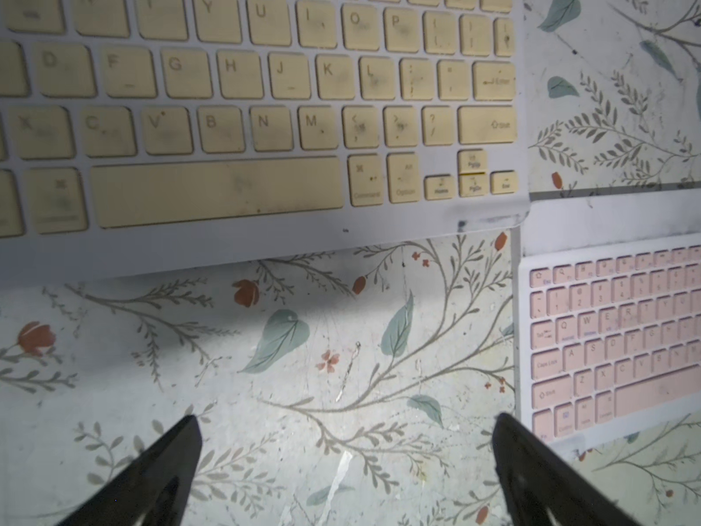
(1) Not the pixel distance, the real one: how far is pixel (356, 380) from the pink-keyed keypad at pixel (644, 336)? Answer in a sentence.
Solution: Taking depth into account, pixel (356, 380) and the pink-keyed keypad at pixel (644, 336) are 201 mm apart.
(2) Need to know if pixel (356, 380) is further from the camera than the pink-keyed keypad at pixel (644, 336).
Solution: No.
(3) Which one is closer to the lens, pixel (430, 130) or pixel (681, 115), in this image? Answer in a sentence.
Solution: Of the two, pixel (430, 130) and pixel (681, 115), the one nearest the camera is pixel (430, 130).
(4) Which one's nearer, pixel (499, 311) or pixel (0, 357)? Answer in a sentence.
Solution: Between pixel (499, 311) and pixel (0, 357), the one that comes first in depth is pixel (0, 357).
(5) dist pixel (388, 129) to pixel (0, 357)? Answer in a sentence.
Solution: The distance separating pixel (388, 129) and pixel (0, 357) is roughly 168 mm.
(6) Where along the depth axis is pixel (388, 129), counting from the camera? Answer in a sentence.
Solution: In camera coordinates, pixel (388, 129) has a depth of 117 mm.
(7) i need the depth for pixel (105, 64)
Answer in a sentence.
Solution: The distance between the lens and pixel (105, 64) is 89 mm.
(8) How far is pixel (430, 130) to pixel (105, 64)? Answer in a sentence.
Solution: The straight-line distance between pixel (430, 130) and pixel (105, 64) is 114 mm.
